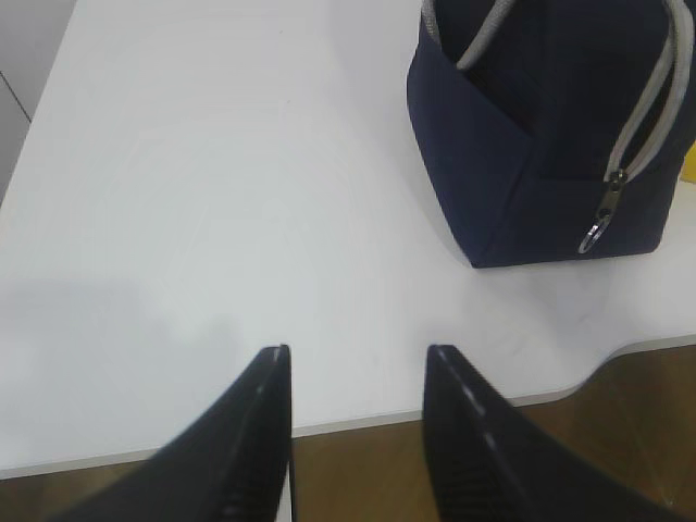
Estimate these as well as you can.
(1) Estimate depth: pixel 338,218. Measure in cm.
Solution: 38.6 centimetres or so.
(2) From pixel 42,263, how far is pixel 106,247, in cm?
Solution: Around 3.8 centimetres, point to point.
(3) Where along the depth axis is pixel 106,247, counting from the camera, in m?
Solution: Estimated at 0.360 metres.
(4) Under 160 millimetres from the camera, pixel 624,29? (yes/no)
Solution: No
